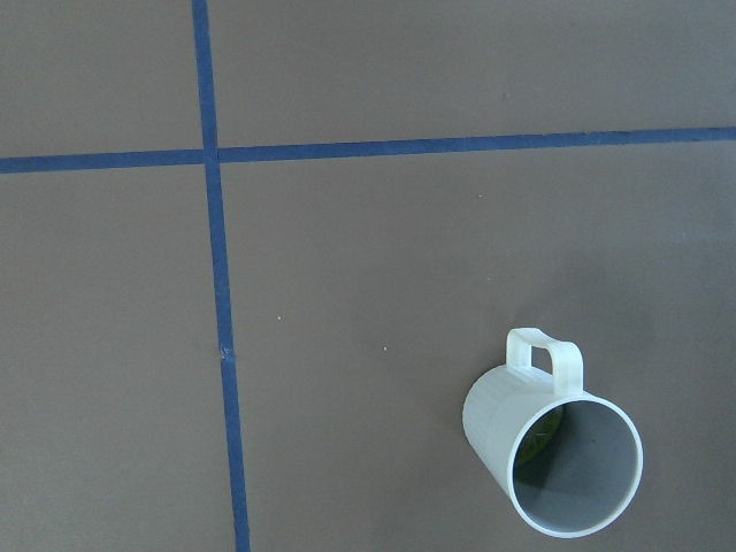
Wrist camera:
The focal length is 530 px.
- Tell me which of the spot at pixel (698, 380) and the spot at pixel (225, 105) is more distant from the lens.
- The spot at pixel (698, 380).
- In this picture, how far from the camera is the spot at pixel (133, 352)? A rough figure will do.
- 14 inches.
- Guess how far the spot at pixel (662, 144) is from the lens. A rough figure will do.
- 16 inches.
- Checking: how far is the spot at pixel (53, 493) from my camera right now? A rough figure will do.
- 14 inches.
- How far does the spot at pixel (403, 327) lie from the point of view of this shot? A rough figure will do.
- 15 inches.
